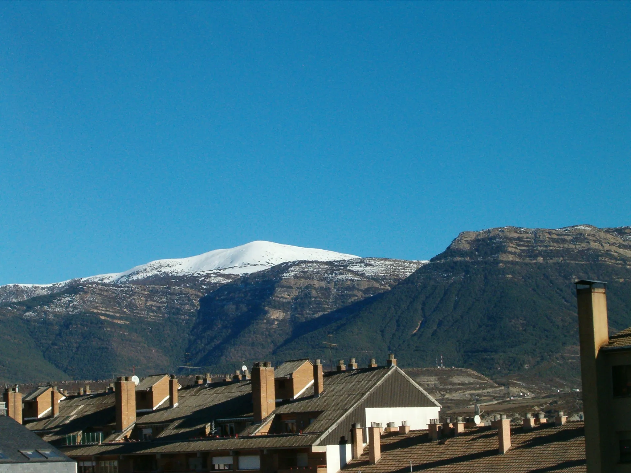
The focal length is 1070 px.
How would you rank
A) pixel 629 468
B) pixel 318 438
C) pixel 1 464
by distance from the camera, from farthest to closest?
pixel 318 438
pixel 1 464
pixel 629 468

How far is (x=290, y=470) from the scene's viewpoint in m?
69.5

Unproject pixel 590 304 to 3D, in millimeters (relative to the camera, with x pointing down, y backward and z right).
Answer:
(2671, -41938, 10801)

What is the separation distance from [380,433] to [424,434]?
195 inches

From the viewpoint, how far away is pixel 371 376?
75.9 m

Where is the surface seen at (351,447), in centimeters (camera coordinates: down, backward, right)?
(1386, -7000, 234)

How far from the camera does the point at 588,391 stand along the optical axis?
41062mm

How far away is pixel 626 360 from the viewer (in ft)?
133

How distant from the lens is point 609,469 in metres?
40.6

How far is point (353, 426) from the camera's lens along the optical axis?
2776 inches

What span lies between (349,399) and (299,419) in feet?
13.8

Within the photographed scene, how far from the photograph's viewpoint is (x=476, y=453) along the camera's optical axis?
194 ft

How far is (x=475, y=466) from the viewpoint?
57469mm

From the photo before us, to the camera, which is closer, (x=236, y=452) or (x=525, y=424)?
(x=525, y=424)

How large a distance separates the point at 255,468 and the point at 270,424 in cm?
418

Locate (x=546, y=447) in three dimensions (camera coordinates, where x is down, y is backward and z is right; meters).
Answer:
(11.11, -56.03, 12.12)

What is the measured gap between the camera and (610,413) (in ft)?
134

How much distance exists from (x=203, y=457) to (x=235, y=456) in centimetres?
385

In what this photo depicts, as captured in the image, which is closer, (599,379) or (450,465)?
(599,379)

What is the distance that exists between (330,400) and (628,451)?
36177mm

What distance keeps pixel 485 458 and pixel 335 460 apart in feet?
44.6

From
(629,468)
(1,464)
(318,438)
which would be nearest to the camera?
(629,468)

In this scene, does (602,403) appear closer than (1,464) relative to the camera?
Yes
